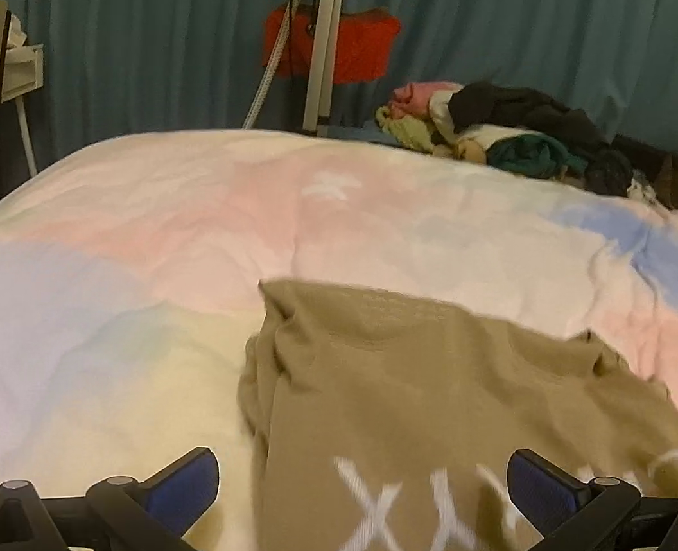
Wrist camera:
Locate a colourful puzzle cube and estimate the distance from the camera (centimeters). Colourful puzzle cube not visible.
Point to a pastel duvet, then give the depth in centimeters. (103, 277), 32.1 centimetres
